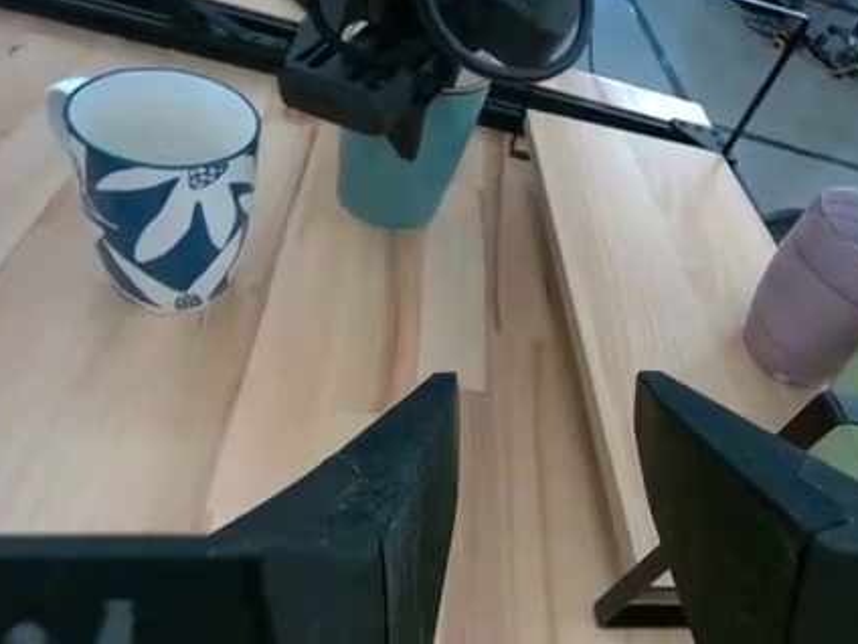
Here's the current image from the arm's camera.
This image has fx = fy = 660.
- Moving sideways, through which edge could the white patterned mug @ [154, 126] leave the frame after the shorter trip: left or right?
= left
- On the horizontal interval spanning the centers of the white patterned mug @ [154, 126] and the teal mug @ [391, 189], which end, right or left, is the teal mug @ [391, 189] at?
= right
